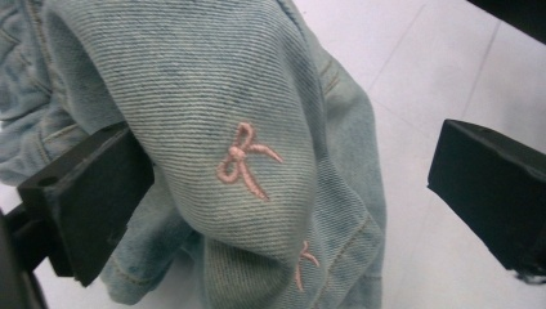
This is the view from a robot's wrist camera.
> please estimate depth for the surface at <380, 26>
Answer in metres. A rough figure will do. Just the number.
0.31
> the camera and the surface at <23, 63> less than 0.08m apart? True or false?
False.
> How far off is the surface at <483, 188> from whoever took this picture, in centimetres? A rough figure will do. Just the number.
7
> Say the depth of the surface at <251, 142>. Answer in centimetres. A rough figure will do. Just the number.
7
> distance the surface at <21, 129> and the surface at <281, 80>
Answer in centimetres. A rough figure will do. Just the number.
15
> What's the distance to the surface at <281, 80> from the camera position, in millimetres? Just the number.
74
